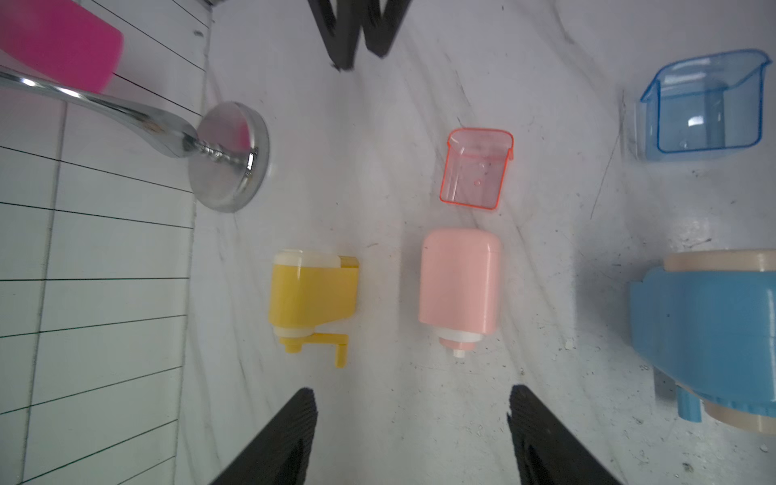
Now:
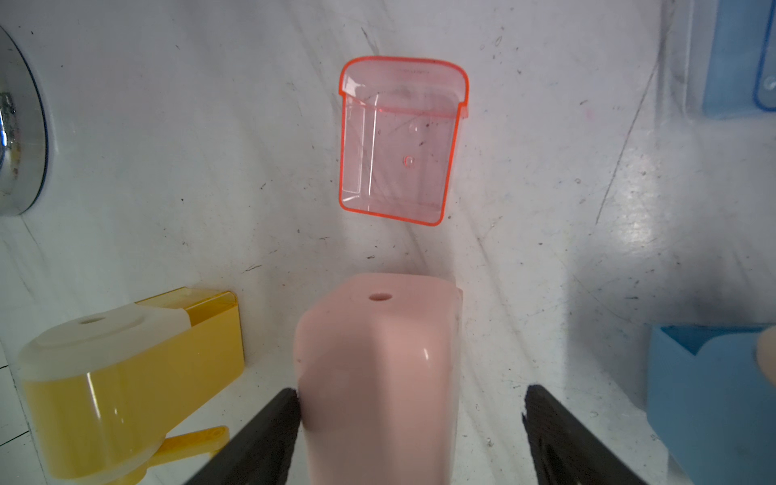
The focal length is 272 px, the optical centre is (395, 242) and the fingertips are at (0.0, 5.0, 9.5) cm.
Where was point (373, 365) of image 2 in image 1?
[460, 250]
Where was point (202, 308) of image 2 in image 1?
[345, 259]
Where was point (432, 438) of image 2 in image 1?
[487, 292]
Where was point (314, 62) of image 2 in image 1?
[429, 133]
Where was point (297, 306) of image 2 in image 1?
[397, 270]
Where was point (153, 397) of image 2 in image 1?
[317, 297]
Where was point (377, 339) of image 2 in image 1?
[461, 239]
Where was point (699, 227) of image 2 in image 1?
[654, 221]
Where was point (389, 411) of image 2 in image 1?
[465, 274]
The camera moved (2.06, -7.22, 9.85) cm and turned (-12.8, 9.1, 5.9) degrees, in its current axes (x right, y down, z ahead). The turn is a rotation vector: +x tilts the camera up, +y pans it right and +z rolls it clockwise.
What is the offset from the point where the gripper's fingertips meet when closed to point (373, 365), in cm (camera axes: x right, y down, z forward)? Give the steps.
Match in image 1: (460, 250)
Lens distortion: small
Corrected for the turn = (460, 250) rotated by (12.8, -9.1, -5.9) degrees = (414, 185)
Disparity in y = 185 - 365 = -180 px
Pixels from centre = 185 - 242 = -57 px
Depth = (focal length * move down - pixels from centre * move ahead) / disparity = (272 * (-7.22) - (-57) * 9.85) / (-180) = (-1963.84 - (-561.45)) / (-180) = -1402.39 / (-180) = 7.8 cm
Right of the camera ~ -0.6 cm
Down from the camera ~ 3.3 cm
Offset = (right, down, depth) - fingertips = (-0.6, 3.3, 7.8) - (0.0, 5.0, 9.5) = (-0.6, -1.7, -1.7) cm
Between the fingers? no
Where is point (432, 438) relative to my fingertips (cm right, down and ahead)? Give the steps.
Match in image 1: (487, 292)
Lens distortion: small
Corrected for the turn = (487, 292) rotated by (12.8, -9.1, -5.9) degrees = (441, 223)
Disparity in y = 223 - 438 = -215 px
Pixels from centre = 223 - 242 = -19 px
Depth = (focal length * move down - pixels from centre * move ahead) / disparity = (272 * (-7.22) - (-19) * 9.85) / (-215) = (-1963.84 - (-187.15)) / (-215) = -1776.69 / (-215) = 8.3 cm
Right of the camera ~ 1.1 cm
Down from the camera ~ 5.6 cm
Offset = (right, down, depth) - fingertips = (1.1, 5.6, 8.3) - (0.0, 5.0, 9.5) = (1.1, 0.6, -1.2) cm
Between the fingers? yes
